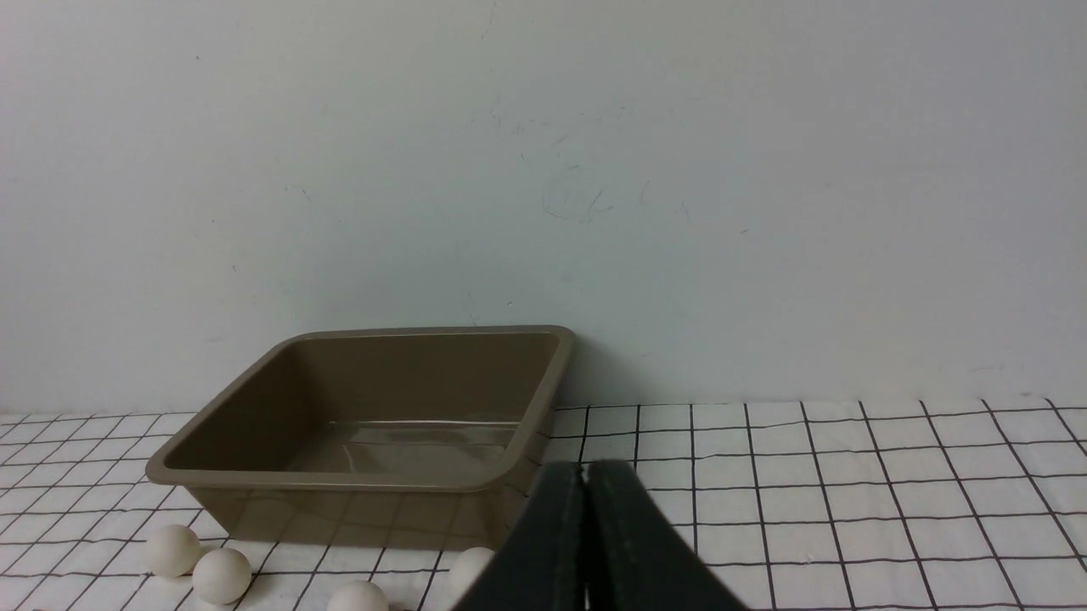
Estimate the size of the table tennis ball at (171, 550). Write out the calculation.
Physical size ≈ 4.0 cm
Opposite edges: (171, 524), (171, 576)
Size in the image = 576 - 524 = 52 px
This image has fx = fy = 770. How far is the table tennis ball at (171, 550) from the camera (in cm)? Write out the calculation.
Depth = focal length × physical size / size in the image = 770 × 4.0 / 52 = 59.2 cm
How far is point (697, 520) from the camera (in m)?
0.579
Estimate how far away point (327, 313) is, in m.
0.757
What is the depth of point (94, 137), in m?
0.712
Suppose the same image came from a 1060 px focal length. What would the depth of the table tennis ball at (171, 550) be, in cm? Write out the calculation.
Depth = focal length × physical size / size in the image = 1060 × 4.0 / 52 = 81.5 cm
